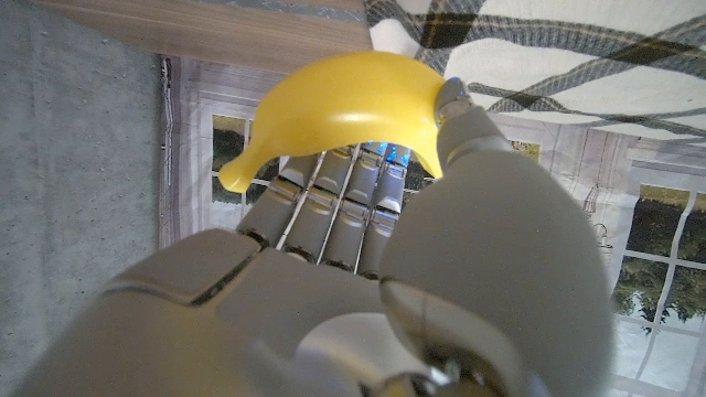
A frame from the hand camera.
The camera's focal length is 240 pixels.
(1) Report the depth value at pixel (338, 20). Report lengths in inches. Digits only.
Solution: 10.1
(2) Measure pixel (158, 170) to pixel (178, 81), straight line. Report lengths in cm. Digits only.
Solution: 20.6
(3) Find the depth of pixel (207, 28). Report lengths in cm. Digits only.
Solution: 34.5
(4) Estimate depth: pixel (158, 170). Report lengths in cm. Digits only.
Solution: 60.3
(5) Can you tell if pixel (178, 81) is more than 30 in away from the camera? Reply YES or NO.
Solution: NO
